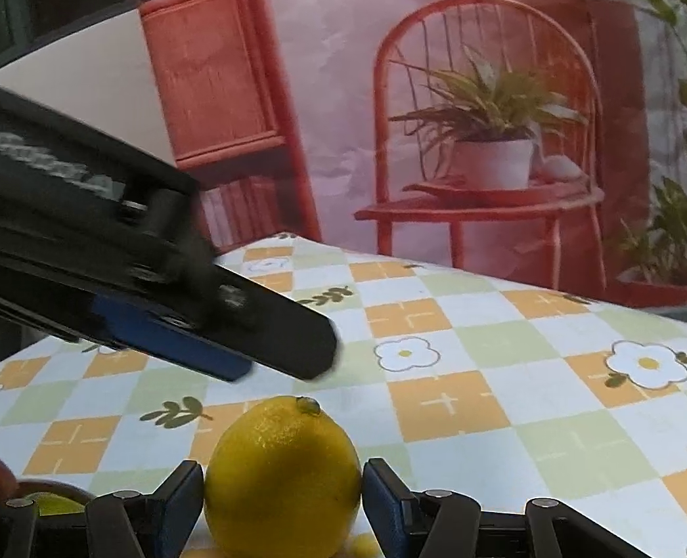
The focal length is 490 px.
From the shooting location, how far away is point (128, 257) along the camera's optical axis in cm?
7.1

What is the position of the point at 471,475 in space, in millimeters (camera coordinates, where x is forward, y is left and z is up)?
(194, -57, -82)

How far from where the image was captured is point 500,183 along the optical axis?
78.5 centimetres

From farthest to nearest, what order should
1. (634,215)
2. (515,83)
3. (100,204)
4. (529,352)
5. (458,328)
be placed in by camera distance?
1. (634,215)
2. (515,83)
3. (458,328)
4. (529,352)
5. (100,204)

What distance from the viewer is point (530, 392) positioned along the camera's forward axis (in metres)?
0.243

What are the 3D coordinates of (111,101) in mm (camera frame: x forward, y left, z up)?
(987, 509, 427)

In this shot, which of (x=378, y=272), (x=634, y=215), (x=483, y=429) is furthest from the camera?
(x=634, y=215)

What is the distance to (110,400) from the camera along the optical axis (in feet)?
0.952

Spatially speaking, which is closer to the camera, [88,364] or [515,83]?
[88,364]

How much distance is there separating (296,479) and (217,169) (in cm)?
70.9

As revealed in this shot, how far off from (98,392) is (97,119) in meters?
0.922

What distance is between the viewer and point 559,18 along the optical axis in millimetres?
685

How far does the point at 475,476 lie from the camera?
0.192m

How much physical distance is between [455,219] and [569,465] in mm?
649

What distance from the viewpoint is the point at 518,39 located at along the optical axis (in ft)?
2.299

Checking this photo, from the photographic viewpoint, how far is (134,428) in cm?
25.7

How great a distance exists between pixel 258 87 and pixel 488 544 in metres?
0.744

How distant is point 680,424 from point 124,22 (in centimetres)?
117.6

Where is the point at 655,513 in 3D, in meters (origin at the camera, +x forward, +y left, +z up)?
(0.153, -0.130, -0.086)

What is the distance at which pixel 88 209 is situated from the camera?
65 mm

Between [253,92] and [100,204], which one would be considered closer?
[100,204]

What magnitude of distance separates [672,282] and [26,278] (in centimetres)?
105.9

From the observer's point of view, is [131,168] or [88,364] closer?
[131,168]
